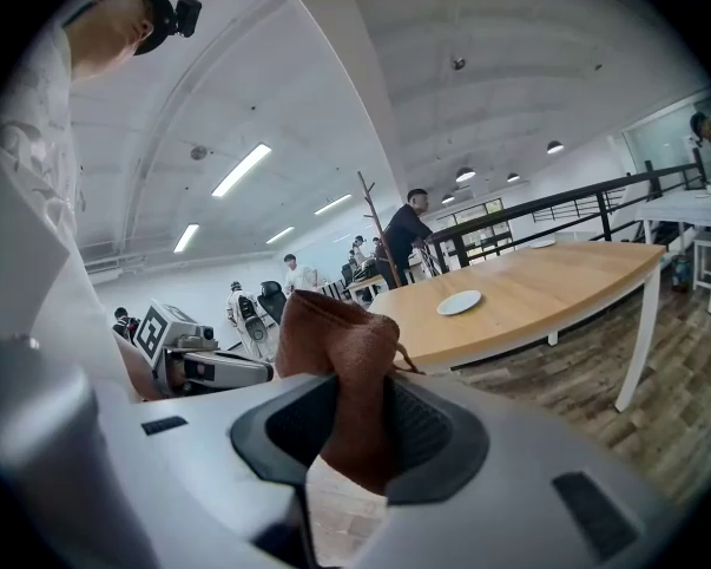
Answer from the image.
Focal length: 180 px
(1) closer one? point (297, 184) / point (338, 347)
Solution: That's point (338, 347).
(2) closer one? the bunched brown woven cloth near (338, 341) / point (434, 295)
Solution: That's the bunched brown woven cloth near (338, 341).
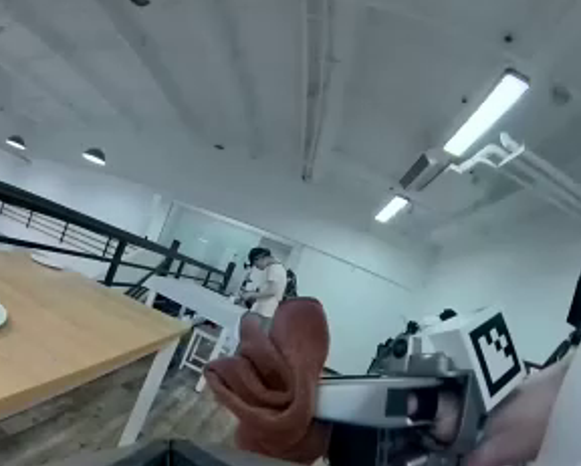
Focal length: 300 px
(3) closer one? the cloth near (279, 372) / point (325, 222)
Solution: That's the cloth near (279, 372).
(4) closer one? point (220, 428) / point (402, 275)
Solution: That's point (220, 428).
